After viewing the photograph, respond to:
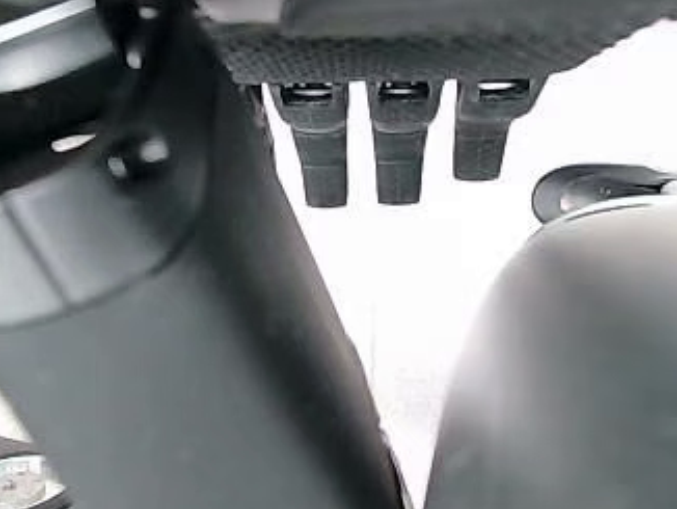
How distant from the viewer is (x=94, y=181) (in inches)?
2.17

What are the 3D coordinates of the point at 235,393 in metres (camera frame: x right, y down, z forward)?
(-0.012, 0.016, 0.069)

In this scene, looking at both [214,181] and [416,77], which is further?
[416,77]

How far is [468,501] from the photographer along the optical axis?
0.283 ft

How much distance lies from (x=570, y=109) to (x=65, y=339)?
0.55 meters

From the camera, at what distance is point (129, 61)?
0.06m

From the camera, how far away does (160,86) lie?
61 millimetres

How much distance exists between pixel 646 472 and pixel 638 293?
2.7 centimetres

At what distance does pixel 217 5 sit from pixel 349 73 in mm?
32

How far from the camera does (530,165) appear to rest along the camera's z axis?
0.55 metres

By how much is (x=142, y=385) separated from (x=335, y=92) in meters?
0.10

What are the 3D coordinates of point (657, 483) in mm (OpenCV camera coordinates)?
(36, 26, 70)

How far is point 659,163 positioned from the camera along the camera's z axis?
1.722ft

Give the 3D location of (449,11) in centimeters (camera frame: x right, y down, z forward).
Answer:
(1.1, -2.4, 6.2)

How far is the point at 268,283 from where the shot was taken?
69mm

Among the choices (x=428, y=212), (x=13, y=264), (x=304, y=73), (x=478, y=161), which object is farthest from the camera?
(x=428, y=212)

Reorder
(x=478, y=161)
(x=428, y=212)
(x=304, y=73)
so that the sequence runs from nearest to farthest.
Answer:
(x=304, y=73), (x=478, y=161), (x=428, y=212)

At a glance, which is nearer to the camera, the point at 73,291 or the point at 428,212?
the point at 73,291

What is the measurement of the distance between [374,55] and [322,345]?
40 millimetres

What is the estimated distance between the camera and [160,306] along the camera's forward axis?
0.200ft

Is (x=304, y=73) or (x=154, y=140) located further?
(x=304, y=73)

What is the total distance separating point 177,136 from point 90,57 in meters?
0.01

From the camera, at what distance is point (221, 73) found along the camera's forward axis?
6.9 cm
